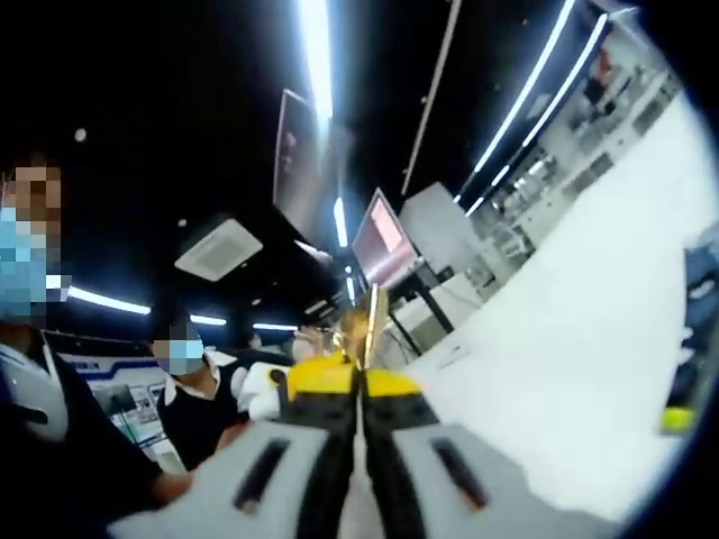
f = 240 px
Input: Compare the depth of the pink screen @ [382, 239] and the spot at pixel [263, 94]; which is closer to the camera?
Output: The pink screen @ [382, 239], it seems.
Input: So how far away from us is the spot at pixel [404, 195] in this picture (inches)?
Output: 188.8 in, roughly.
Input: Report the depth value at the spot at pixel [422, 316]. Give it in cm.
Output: Roughly 188.9 cm.
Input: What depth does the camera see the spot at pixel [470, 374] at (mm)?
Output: 242 mm from the camera.
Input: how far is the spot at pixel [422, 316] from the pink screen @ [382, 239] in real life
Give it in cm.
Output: Roughly 132.8 cm.
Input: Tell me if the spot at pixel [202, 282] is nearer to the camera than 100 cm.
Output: No.
